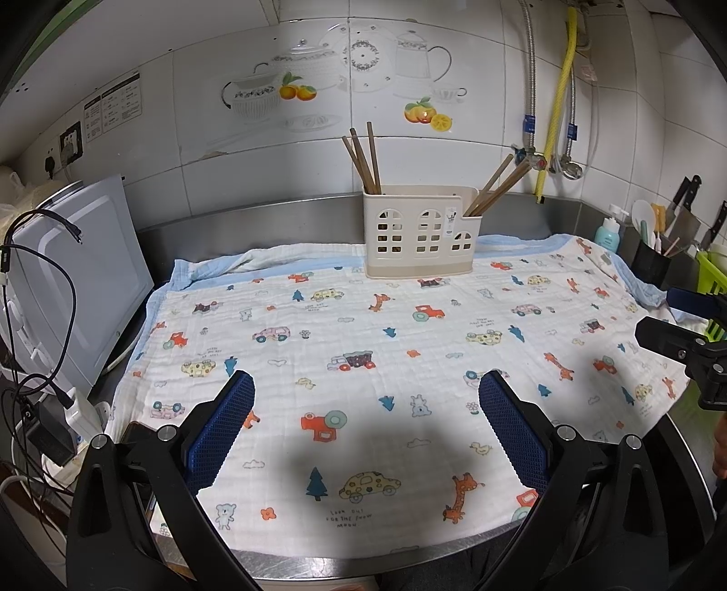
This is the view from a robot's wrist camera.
<question>Please tell me the depth of the point at column 256, row 443 as seen from the camera.
Options: 22.6 centimetres | 10.9 centimetres</question>
<answer>22.6 centimetres</answer>
<question>How much distance separates the camera from the point at column 460, row 180?
Options: 111.8 centimetres | 53.7 centimetres</question>
<answer>53.7 centimetres</answer>
<question>Quick check: how far is the point at column 251, row 476 from the point at column 343, row 240?
Options: 74.9 centimetres | 128.7 centimetres | 43.5 centimetres</question>
<answer>43.5 centimetres</answer>
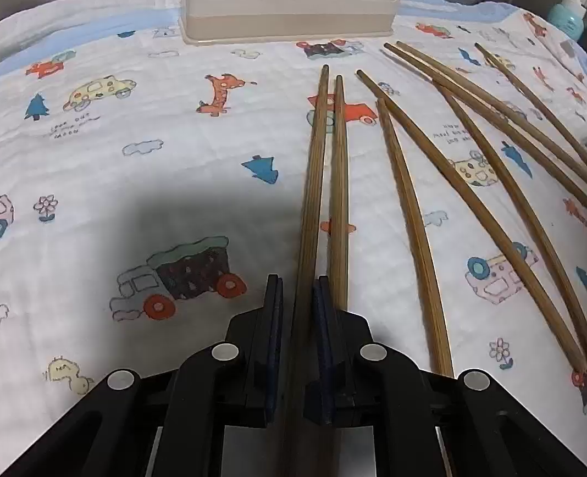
<question>Please tell me the depth of the point at column 158, row 174 as seen from the camera.
Options: 10.4 centimetres | 15.0 centimetres | 7.2 centimetres | 5.0 centimetres</question>
<answer>15.0 centimetres</answer>
<question>How much distance separates the camera from the point at column 91, row 249?
Options: 6.1 centimetres | 12.6 centimetres</question>
<answer>12.6 centimetres</answer>
<question>Quick check: how far is the point at column 300, row 142 from the point at column 260, row 292?
Options: 8.5 centimetres | 16.5 centimetres</question>
<answer>8.5 centimetres</answer>
